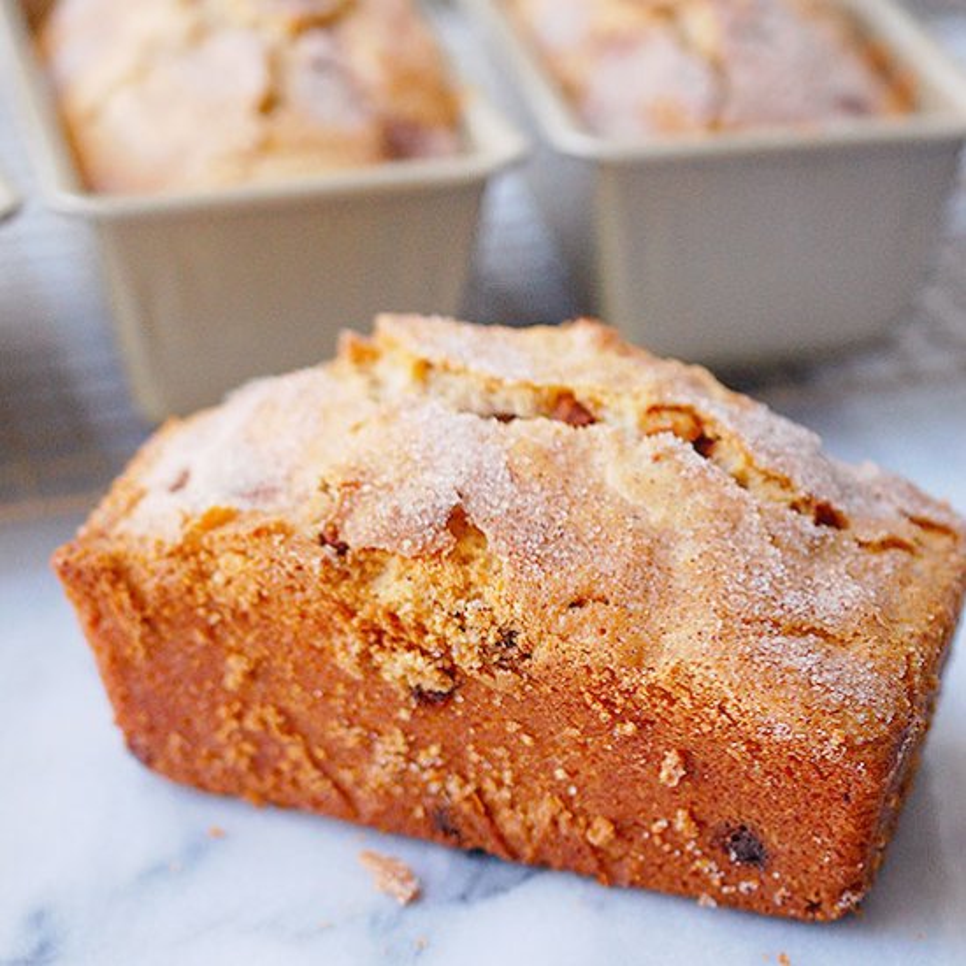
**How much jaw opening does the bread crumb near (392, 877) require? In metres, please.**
0.006 m

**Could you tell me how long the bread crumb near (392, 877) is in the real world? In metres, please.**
0.012 m

